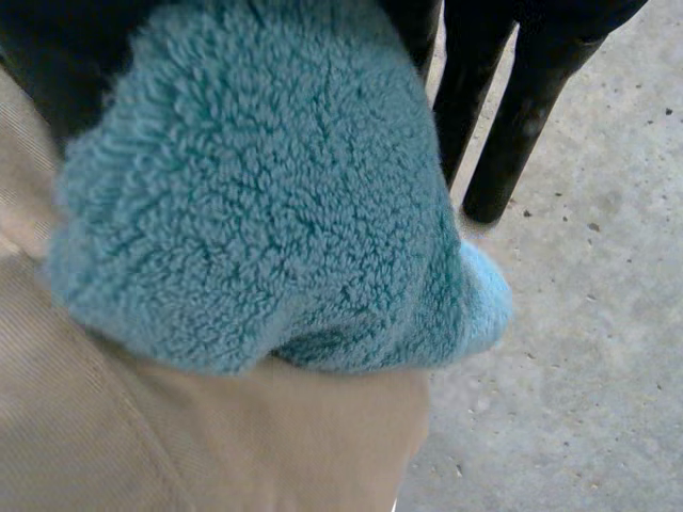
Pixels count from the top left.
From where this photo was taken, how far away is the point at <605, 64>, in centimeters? 46.7
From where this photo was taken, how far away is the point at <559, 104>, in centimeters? 47.9
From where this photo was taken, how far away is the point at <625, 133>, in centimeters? 46.6
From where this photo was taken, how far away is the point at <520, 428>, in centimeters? 51.1
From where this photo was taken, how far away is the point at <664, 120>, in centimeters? 45.6
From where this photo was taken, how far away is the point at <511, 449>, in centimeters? 51.5
